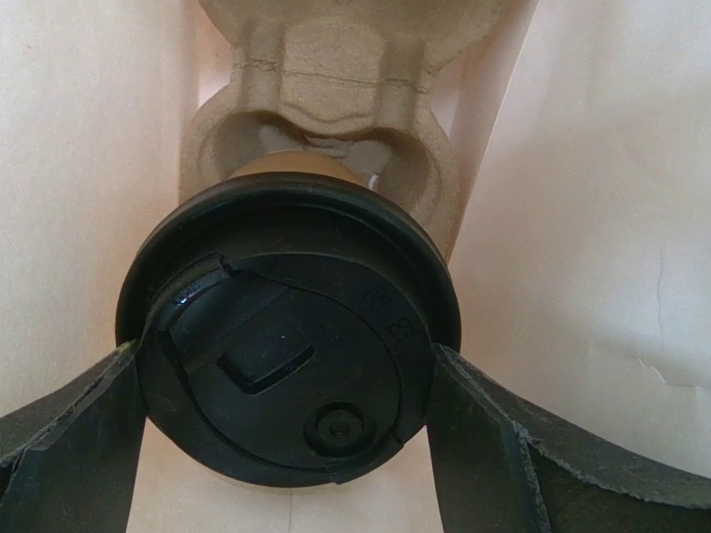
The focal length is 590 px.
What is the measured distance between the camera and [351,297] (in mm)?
129

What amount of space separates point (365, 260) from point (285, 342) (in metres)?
0.027

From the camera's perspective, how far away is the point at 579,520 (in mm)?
73

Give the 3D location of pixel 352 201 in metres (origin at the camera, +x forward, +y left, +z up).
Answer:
(0.135, 0.001, 0.015)

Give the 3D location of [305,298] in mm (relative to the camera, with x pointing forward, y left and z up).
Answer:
(129, 11, -7)

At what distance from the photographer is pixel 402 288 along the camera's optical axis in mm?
131

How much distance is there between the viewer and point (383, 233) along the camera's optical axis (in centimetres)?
13.9

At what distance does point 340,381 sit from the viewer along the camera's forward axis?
5.43 inches

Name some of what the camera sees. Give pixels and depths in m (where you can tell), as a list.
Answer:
- moulded pulp cup carrier (344, 80)
- takeout coffee (289, 323): 0.132 m

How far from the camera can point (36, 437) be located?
81 mm

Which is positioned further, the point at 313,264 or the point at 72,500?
the point at 313,264

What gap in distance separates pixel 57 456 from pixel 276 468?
71 millimetres

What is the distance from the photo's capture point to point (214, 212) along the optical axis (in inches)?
5.32

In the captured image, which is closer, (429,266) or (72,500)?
(72,500)

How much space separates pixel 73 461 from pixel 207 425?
1.99 inches

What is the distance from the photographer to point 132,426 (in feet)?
0.404

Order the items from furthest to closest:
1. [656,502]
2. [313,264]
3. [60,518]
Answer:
1. [313,264]
2. [60,518]
3. [656,502]

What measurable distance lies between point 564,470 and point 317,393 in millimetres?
71
